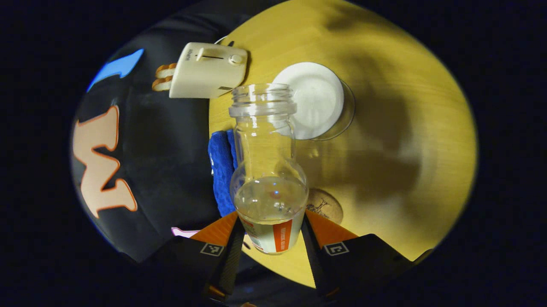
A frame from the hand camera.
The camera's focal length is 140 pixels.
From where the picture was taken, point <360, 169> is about 5.3in away.
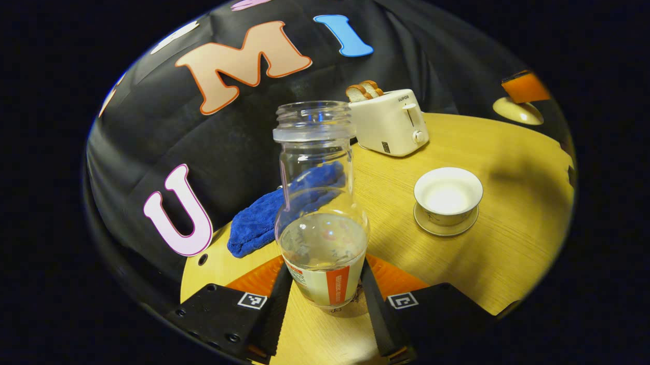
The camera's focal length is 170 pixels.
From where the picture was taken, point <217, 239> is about 15.1in away.
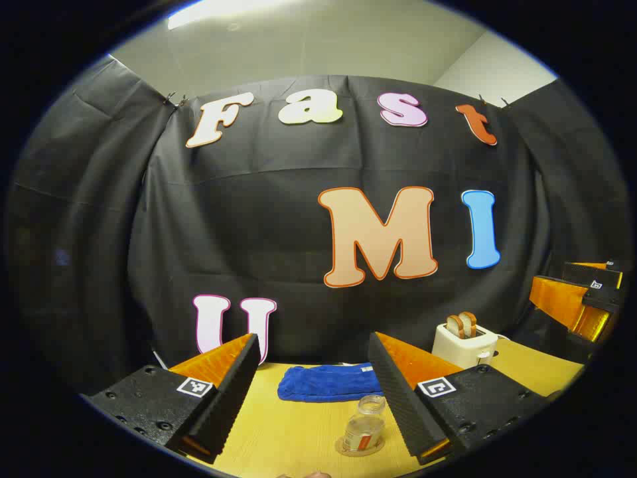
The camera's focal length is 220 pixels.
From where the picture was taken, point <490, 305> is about 19.6in away.
